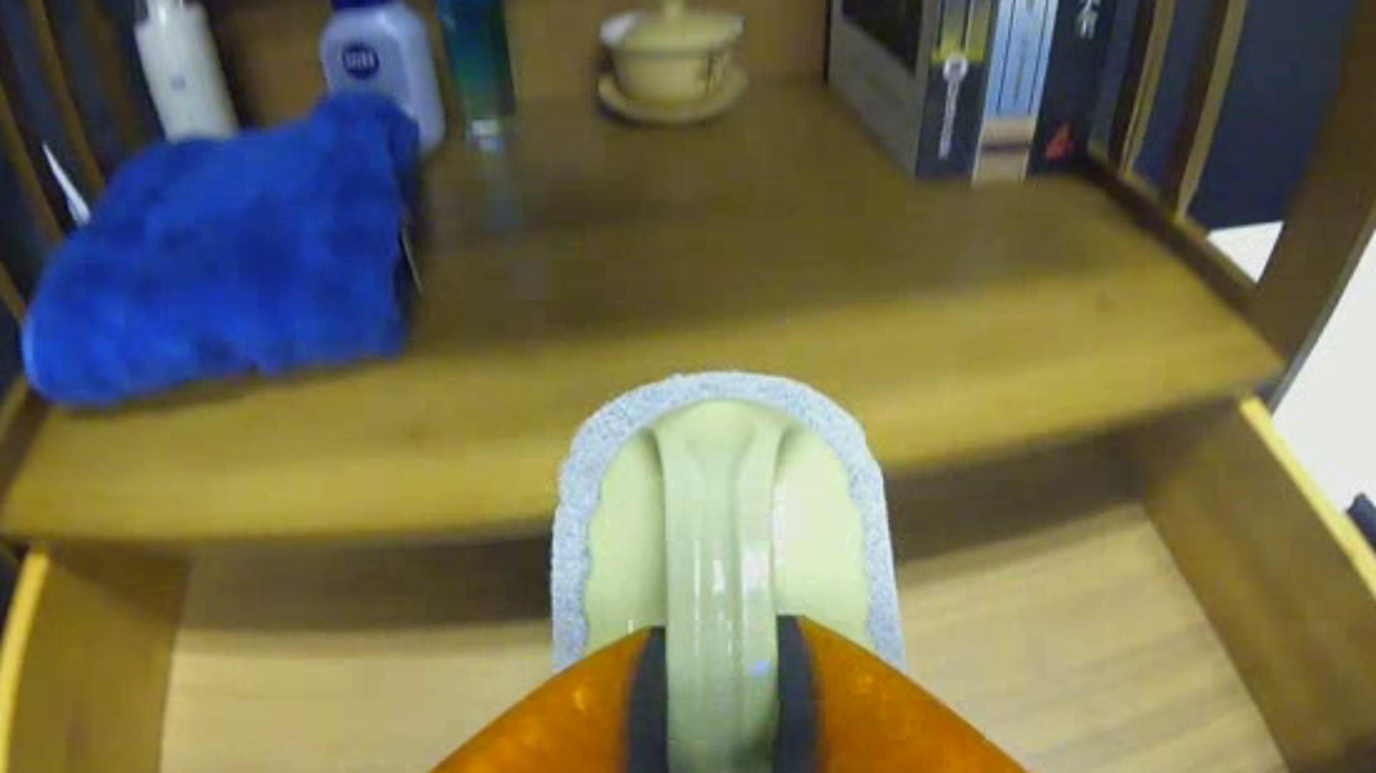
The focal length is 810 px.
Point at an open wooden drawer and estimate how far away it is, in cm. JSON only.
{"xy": [306, 706], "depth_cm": 26.5}
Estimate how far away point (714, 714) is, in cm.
11.5
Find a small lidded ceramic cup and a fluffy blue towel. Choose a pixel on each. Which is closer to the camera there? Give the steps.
Small lidded ceramic cup: pixel (674, 51), depth ≈ 42.4 cm
Fluffy blue towel: pixel (231, 251), depth ≈ 26.7 cm
Comparison: 26.7 < 42.4
Answer: fluffy blue towel
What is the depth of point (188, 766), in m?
0.226
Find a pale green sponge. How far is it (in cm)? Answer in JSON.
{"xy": [726, 544], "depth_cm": 13.8}
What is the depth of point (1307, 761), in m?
0.205
